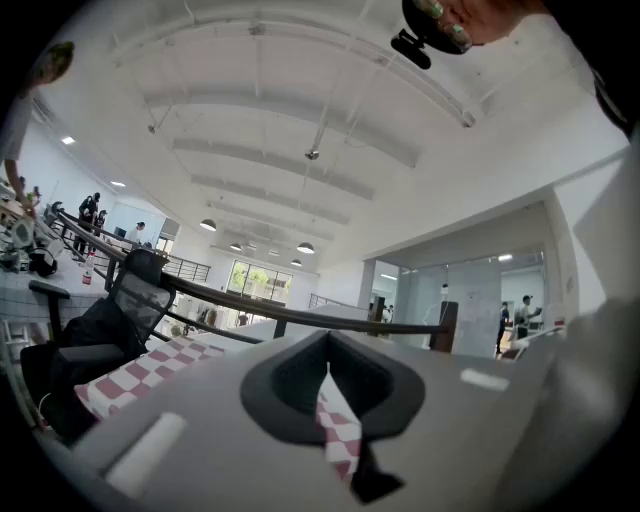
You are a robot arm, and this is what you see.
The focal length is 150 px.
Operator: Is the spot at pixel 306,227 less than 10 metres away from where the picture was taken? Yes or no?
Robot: Yes.
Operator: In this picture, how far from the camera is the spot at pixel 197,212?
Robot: 4.69 metres.
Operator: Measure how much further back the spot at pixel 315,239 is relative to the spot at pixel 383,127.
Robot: 4.15 metres.
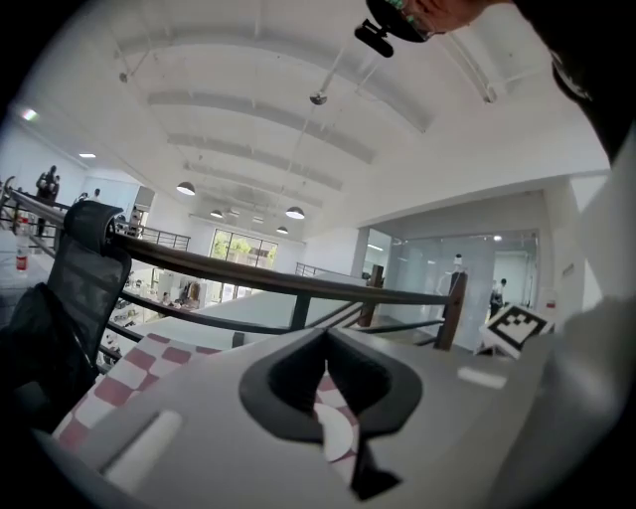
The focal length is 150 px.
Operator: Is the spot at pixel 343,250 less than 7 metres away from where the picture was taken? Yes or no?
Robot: Yes.
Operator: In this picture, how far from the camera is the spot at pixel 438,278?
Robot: 3.16 metres.
